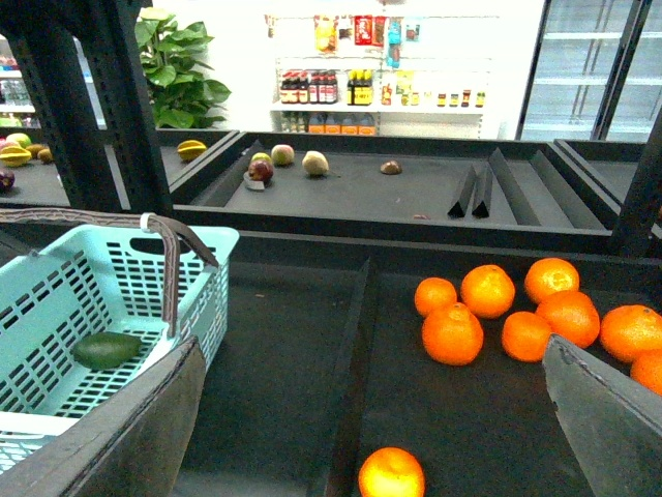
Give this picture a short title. Orange fruit in a produce display
Determine whether the spot at pixel (390, 283) is positioned farther from the camera than the spot at pixel (320, 377). (Y/N) Y
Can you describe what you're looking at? I see a shop-like produce display with dark bins holding orange fruit, a light teal basket with a dark green item inside, and shelves of bottles in the background.
In terms of distance to the camera, which is greater: the basket at (61, 300) or the spot at pixel (469, 473)? the basket at (61, 300)
Say which is more distant from the camera: the spot at pixel (152, 481) or the avocado at (108, 349). the avocado at (108, 349)
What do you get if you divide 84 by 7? Dividing 84 by 7 gives 12.
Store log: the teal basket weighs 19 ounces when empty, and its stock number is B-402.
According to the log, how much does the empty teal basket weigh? 19 ounces
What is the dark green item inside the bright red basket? The basket is light teal, not red, and the item in it looks like an avocado.
